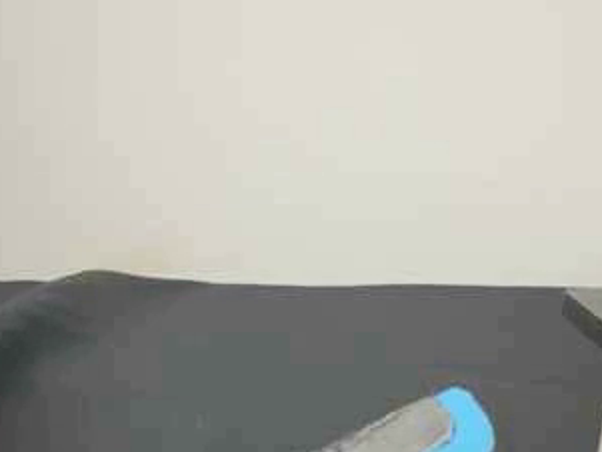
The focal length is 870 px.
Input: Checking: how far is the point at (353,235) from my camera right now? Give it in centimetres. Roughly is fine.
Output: 97 cm
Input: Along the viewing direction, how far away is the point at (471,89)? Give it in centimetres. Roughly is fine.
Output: 92 cm
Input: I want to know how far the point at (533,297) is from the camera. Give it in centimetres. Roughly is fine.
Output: 94 cm
